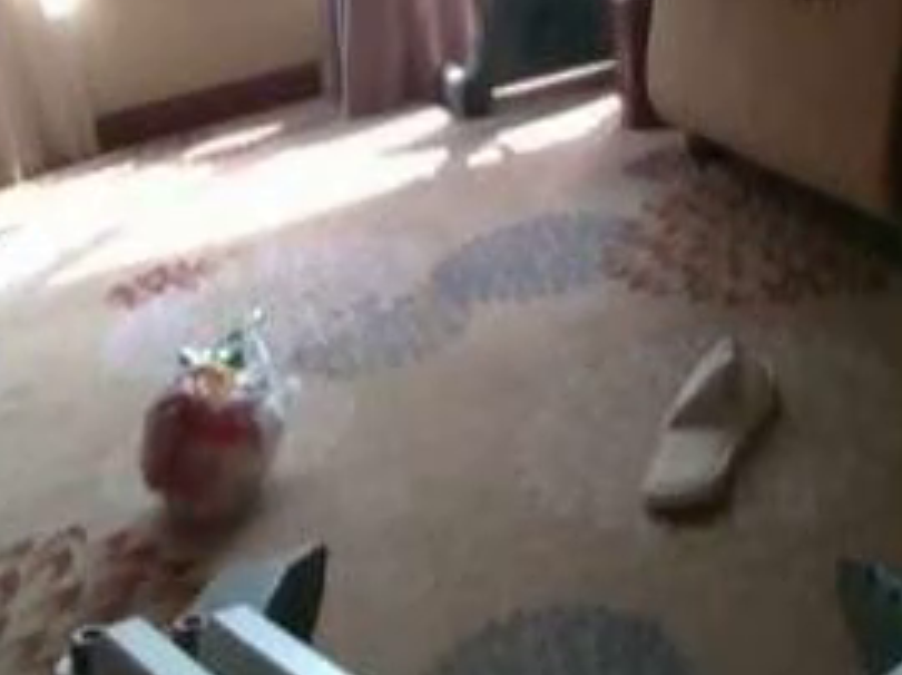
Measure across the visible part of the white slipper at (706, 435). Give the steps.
Physical size: about 9.8 cm
Endpoints: (668, 412), (746, 459)
Size in pixels = sqrt((746 - 668)^2 + (459 - 412)^2) = 91 px
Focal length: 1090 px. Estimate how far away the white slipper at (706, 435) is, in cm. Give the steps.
Distance = focal length * physical size / size in pixels = 1090 * 9.8 / 91 = 117.4 cm
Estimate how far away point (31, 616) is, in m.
1.13
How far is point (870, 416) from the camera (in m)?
1.17
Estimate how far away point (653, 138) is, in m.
2.35
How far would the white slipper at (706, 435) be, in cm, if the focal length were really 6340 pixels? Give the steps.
Distance = focal length * physical size / size in pixels = 6340 * 9.8 / 91 = 682.8 cm
